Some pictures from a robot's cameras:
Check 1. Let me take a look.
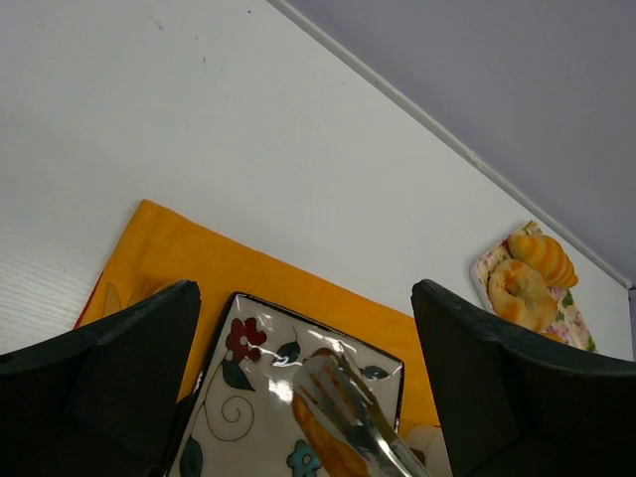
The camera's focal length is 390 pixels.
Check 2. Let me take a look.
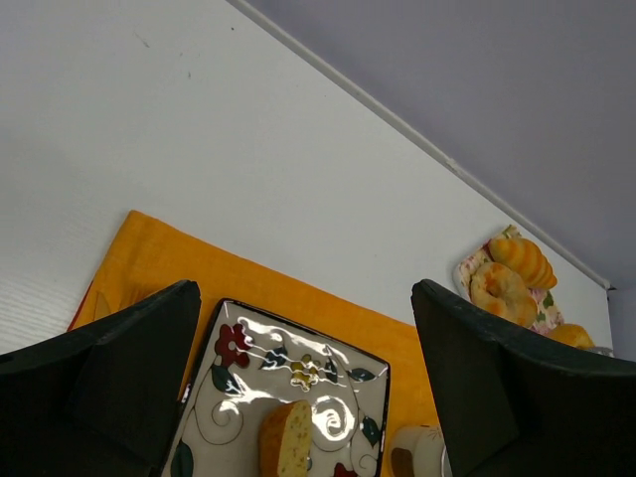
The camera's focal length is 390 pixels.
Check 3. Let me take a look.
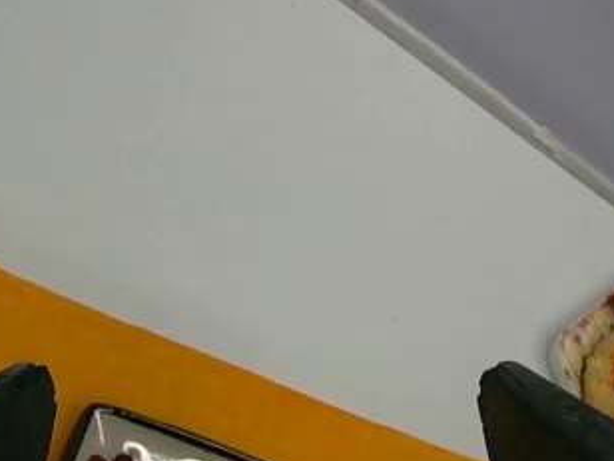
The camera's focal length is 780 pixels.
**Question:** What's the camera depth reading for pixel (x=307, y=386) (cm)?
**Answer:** about 44.1 centimetres

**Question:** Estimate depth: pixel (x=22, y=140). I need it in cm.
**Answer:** about 40.0 centimetres

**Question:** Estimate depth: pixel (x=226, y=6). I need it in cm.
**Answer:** about 51.8 centimetres

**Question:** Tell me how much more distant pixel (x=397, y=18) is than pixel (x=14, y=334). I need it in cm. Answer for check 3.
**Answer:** about 26.8 centimetres

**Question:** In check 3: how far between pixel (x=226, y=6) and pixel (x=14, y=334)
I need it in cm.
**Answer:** about 26.5 centimetres

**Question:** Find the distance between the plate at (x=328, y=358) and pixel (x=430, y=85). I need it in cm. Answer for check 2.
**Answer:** about 41.3 centimetres

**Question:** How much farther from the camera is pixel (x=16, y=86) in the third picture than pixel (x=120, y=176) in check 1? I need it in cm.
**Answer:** 7.6 centimetres

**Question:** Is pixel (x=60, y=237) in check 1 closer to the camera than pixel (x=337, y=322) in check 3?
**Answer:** yes

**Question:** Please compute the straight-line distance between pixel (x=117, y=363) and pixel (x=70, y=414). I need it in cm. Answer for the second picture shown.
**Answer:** about 1.7 centimetres

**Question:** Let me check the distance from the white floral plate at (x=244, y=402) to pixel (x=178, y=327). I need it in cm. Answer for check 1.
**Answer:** about 23.3 centimetres

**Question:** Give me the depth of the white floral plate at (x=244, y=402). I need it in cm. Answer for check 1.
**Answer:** about 33.3 centimetres

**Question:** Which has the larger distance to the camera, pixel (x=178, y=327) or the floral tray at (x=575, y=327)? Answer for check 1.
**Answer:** the floral tray at (x=575, y=327)

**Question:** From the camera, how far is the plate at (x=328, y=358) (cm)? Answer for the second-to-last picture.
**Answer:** about 40.0 centimetres

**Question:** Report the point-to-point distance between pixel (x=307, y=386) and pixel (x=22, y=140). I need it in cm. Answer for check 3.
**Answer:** about 20.2 centimetres

